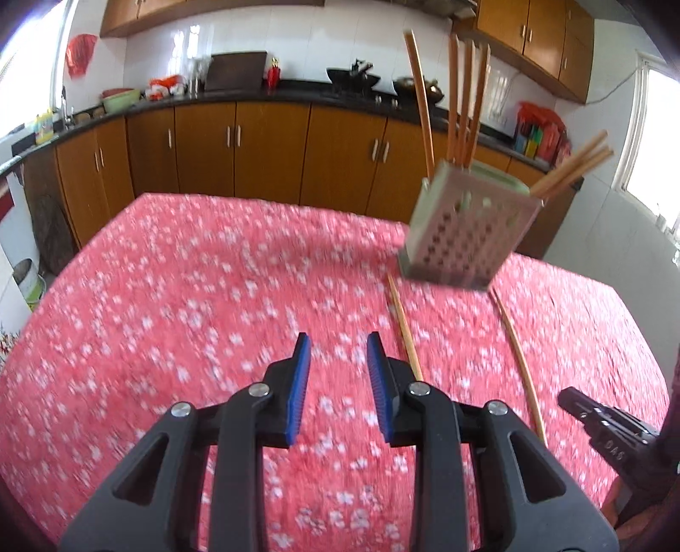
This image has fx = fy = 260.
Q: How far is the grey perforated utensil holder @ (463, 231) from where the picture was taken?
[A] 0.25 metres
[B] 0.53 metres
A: A
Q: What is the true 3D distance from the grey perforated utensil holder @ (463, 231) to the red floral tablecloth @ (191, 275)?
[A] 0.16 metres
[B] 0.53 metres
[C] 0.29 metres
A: C
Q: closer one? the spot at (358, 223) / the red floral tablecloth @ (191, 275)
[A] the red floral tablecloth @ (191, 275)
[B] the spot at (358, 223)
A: A
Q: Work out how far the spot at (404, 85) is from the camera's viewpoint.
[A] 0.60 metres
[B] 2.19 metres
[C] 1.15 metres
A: C
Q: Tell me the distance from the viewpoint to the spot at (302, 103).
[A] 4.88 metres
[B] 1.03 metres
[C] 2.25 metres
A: B
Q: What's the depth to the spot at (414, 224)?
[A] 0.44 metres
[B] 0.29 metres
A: B
